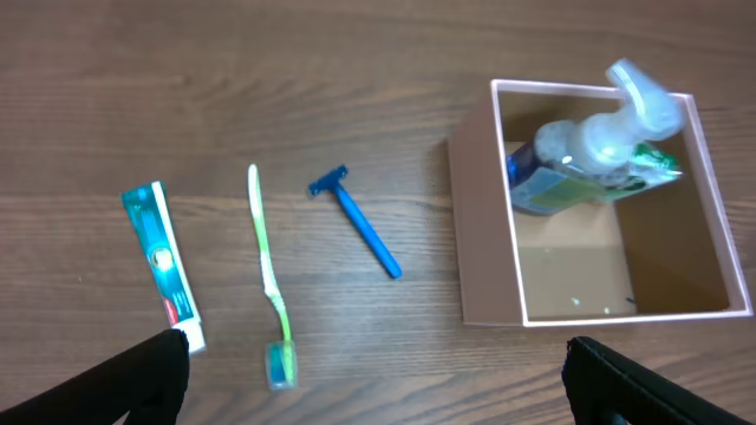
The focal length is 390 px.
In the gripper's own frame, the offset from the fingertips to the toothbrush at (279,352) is 80 mm to the left, 162 mm down and 155 mm forward.
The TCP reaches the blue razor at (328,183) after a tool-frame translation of 45 mm to the left, 56 mm down and 254 mm forward.
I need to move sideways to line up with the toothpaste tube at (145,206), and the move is 194 mm to the left.
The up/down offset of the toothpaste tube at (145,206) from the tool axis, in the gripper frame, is 61 mm down.
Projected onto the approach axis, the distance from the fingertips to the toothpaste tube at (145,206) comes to 216 mm.
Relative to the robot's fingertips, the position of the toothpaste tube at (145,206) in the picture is higher.
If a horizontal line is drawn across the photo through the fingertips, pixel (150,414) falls below it.
